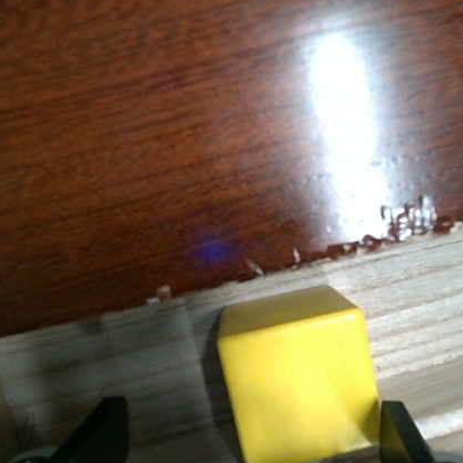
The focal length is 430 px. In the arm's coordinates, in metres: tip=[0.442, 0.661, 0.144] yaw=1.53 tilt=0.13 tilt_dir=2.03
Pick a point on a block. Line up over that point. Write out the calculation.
Block: pixel (295, 382)
Going straight down, the gripper lands at: (257, 411)
Offset right in the image ≈ 0.011 m
Offset up in the image ≈ 0.017 m
Image right, in the arm's axes = (cos(yaw), sin(yaw)) = (cos(1.53), sin(1.53)) = (0.041, 0.999)
Image up, in the arm's axes = (-sin(yaw), cos(yaw)) = (-0.999, 0.041)
Move = offset right · image right + offset up · image up = 0.011 · (0.041, 0.999) + 0.017 · (-0.999, 0.041) = (-0.017, 0.012) m
Target = tip + move = (0.442, 0.661) + (-0.017, 0.012) = (0.425, 0.673) m
Length of the move = √((-0.017)² + 0.012²) = 0.021 m
Lined up before the move (within 0.02 m)? 0.021 ≥ 0.02, so no
